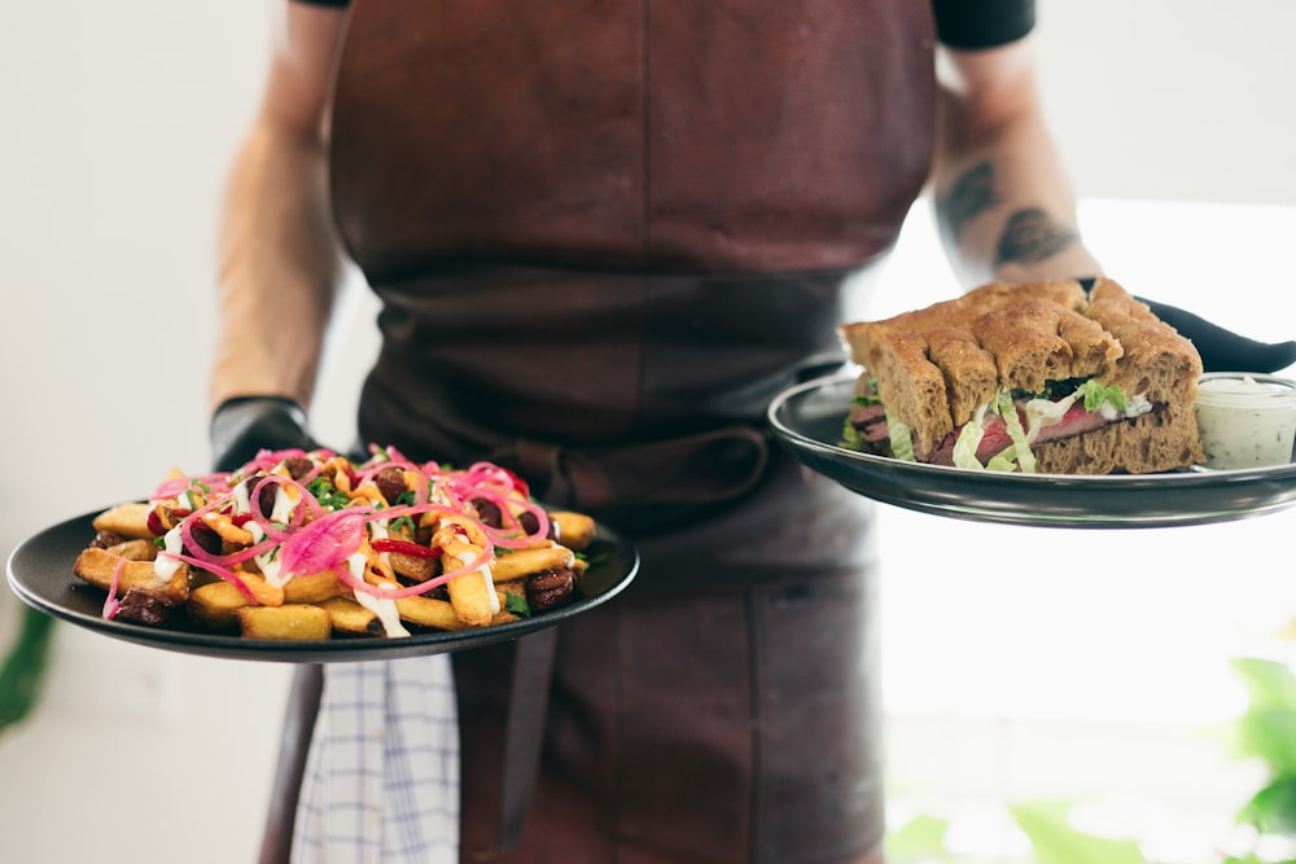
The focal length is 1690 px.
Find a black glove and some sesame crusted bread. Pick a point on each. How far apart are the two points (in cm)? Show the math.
Black glove: at (255, 429), depth ~ 87.4 cm
Sesame crusted bread: at (1038, 365), depth ~ 83.8 cm
Difference in the image plane ~ 39.9 cm
Depth difference = 87.4 - 83.8 = 3.6 cm
Distance = sqrt(difference in the image plane**2 + depth difference**2) = sqrt(39.9**2 + 3.6**2) = 40.1 cm
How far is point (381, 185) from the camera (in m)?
0.931
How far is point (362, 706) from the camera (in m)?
0.925
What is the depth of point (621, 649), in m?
0.936
